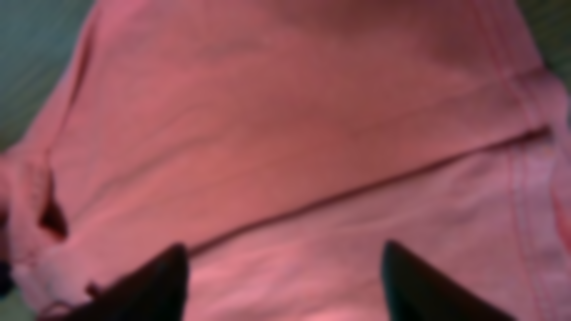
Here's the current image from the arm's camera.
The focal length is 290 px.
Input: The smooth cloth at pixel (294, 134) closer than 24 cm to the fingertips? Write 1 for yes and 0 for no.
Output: 1
